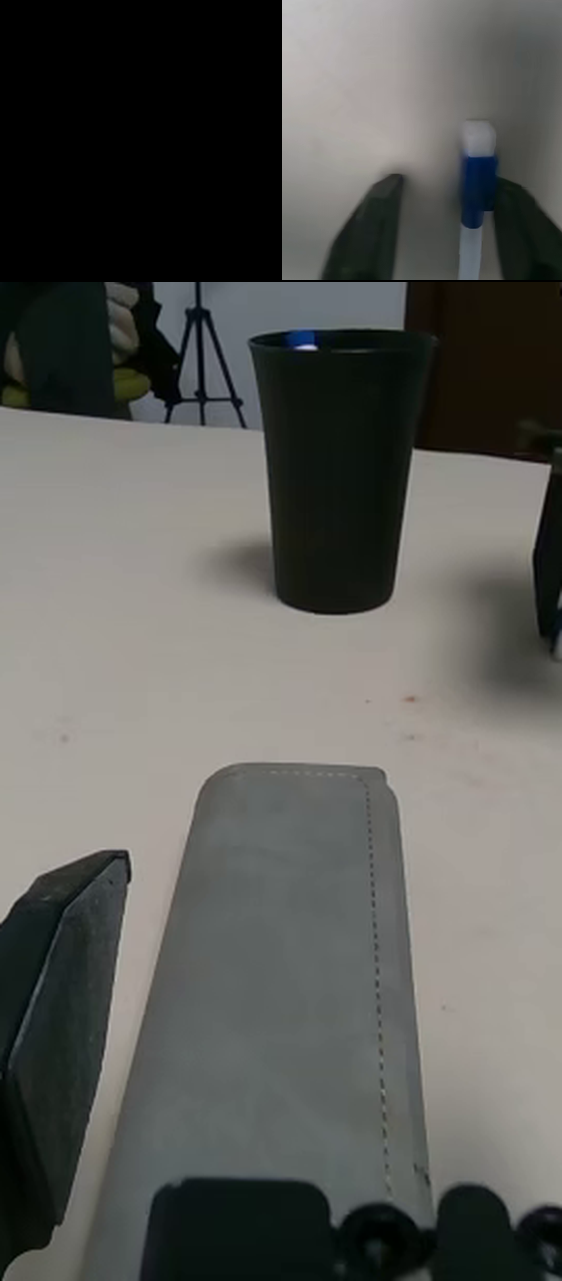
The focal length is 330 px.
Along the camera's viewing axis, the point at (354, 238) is 84 mm out.
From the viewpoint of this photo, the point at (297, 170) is 120 mm away.
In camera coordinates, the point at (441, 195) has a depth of 128 mm.
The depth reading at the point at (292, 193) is 125 mm.
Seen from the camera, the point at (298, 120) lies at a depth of 110 mm.
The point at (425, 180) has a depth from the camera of 124 mm.
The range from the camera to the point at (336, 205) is 129 mm.
